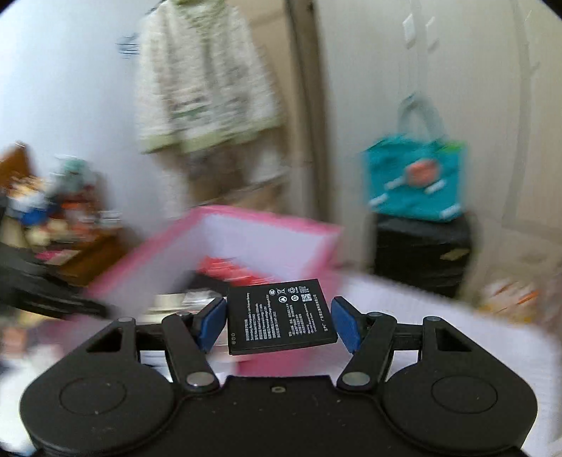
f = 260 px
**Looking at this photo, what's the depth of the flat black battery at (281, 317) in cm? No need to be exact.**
12

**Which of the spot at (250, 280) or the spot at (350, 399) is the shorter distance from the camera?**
spot at (350, 399)

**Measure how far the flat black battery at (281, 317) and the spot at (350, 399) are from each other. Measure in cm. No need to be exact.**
7

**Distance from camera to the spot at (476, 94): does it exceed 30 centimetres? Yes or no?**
yes

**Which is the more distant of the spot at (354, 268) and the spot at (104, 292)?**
spot at (354, 268)

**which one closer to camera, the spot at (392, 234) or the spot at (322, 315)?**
spot at (322, 315)

